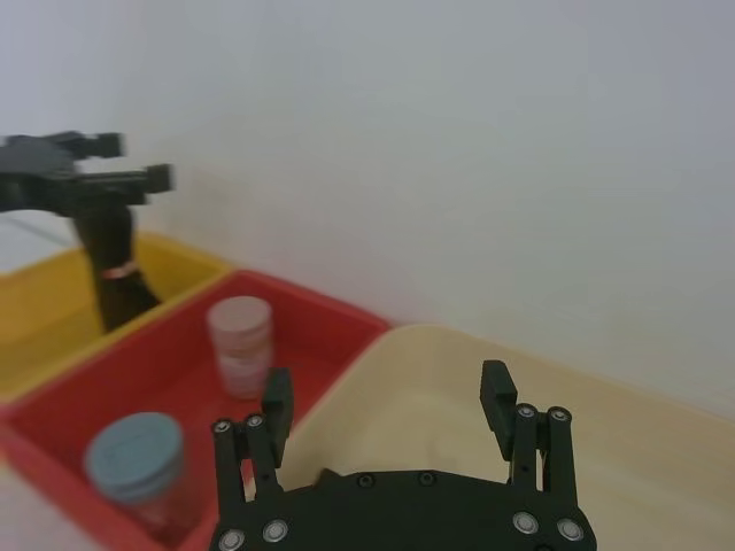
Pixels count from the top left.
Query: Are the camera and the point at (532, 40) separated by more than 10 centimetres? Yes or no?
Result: yes
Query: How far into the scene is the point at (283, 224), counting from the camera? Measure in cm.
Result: 43 centimetres
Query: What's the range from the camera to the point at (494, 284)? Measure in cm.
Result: 35 centimetres
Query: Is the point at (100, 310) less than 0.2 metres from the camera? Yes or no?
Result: no
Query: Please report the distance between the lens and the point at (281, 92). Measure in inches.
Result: 14 inches
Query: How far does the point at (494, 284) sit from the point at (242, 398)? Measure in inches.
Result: 9 inches
